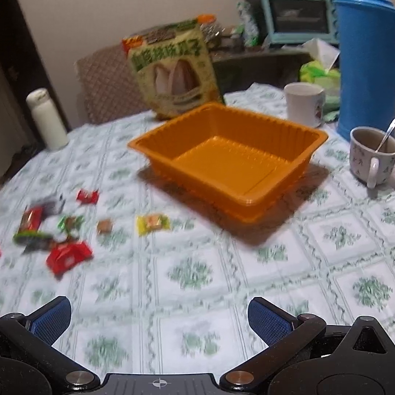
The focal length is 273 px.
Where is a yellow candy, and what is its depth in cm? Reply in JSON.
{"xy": [153, 223], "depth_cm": 38.6}
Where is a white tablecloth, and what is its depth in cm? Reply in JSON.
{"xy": [233, 273], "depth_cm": 30.2}
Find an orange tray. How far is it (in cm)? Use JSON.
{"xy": [226, 160], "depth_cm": 46.4}
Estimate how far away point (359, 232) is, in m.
0.285
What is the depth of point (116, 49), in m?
1.088
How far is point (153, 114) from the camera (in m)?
0.726
